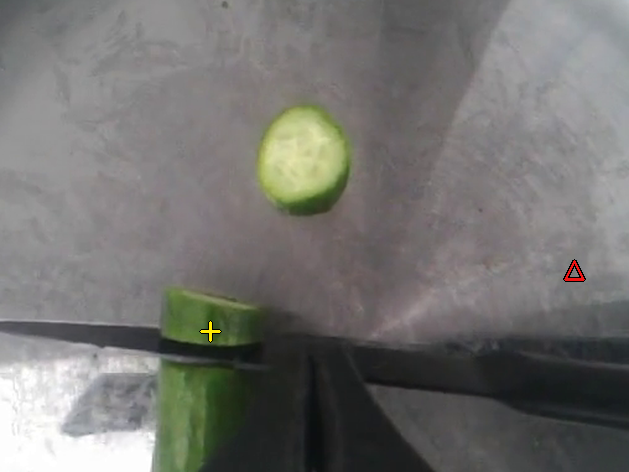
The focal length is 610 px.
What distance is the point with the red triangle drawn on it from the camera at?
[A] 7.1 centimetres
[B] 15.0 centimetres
B
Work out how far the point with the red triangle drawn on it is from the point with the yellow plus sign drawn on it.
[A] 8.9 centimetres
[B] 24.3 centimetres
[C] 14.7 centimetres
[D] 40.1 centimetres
A
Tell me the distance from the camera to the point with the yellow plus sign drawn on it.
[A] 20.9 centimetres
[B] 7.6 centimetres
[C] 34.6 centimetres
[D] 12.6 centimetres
D
